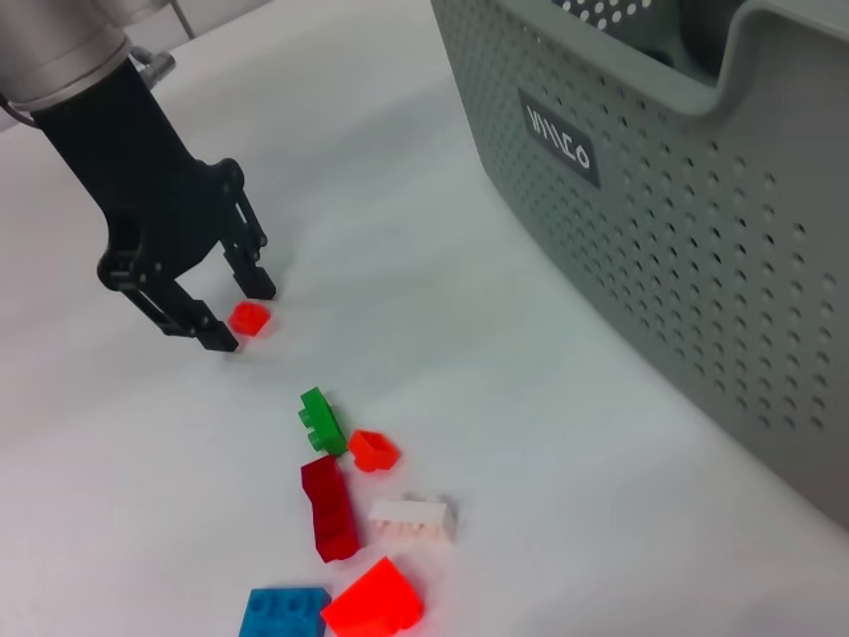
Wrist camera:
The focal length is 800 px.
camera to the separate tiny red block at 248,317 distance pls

I'd estimate 42.4 centimeters.

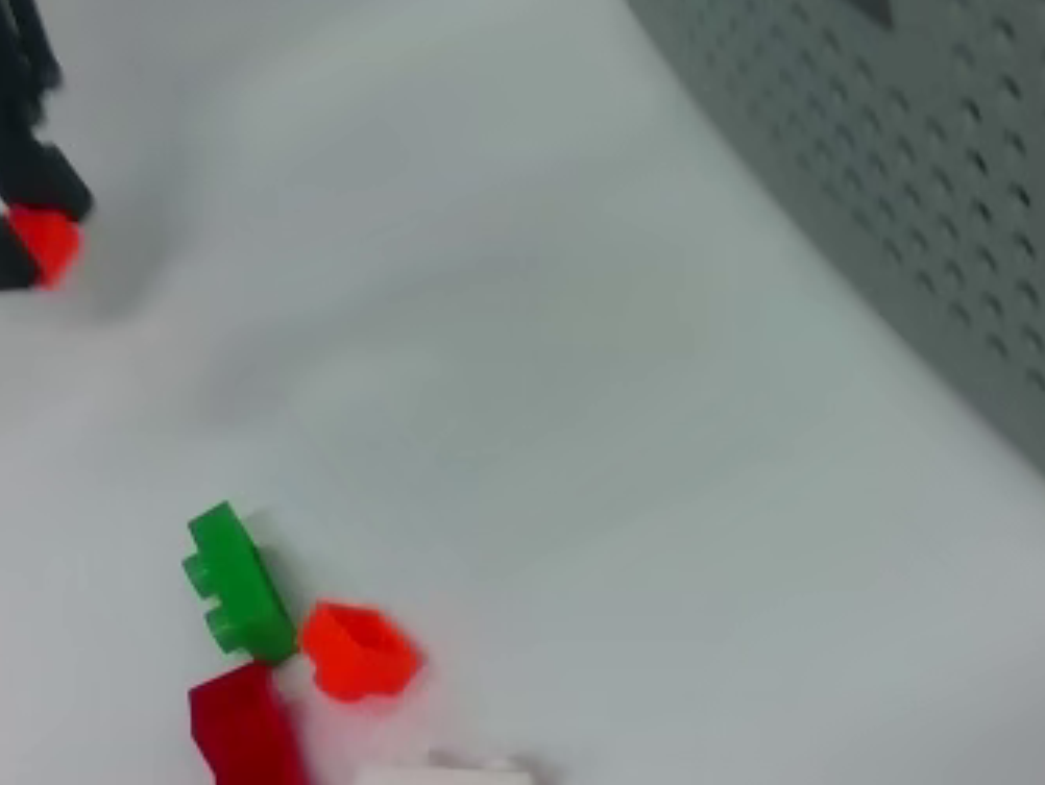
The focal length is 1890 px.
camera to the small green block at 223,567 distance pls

I'd estimate 36.1 centimeters.

